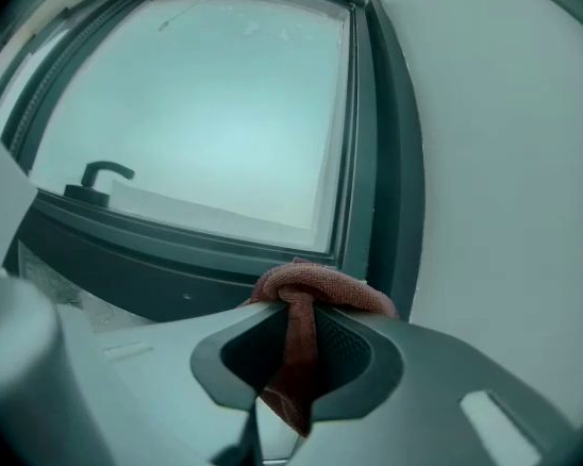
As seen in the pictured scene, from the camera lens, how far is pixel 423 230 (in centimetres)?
14.8

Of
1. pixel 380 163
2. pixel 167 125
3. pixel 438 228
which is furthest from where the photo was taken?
pixel 167 125

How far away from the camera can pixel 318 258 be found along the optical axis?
178 mm

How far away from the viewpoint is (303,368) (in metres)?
0.096

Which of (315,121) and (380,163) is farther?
(315,121)

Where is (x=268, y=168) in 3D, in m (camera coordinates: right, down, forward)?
(-0.035, -0.097, 0.231)

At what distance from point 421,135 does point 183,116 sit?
35.9 cm

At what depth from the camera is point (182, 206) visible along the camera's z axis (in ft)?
0.673

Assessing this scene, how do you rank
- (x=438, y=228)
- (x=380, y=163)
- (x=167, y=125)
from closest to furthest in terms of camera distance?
1. (x=438, y=228)
2. (x=380, y=163)
3. (x=167, y=125)

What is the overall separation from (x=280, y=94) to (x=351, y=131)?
160mm

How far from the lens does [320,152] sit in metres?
0.246

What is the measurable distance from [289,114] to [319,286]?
27.7 centimetres

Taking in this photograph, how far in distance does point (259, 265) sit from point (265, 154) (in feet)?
0.555

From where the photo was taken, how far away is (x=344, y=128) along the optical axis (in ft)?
0.653

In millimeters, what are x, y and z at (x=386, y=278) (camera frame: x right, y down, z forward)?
(97, 48, 146)

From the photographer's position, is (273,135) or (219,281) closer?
(219,281)

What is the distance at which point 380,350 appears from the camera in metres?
0.045

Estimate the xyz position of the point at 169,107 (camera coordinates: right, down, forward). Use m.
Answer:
(-0.212, -0.209, 0.194)

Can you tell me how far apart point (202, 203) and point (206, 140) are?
0.099m

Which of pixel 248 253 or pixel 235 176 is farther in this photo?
pixel 235 176

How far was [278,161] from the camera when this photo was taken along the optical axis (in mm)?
234

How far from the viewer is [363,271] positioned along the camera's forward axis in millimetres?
162

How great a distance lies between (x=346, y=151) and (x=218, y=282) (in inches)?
8.49
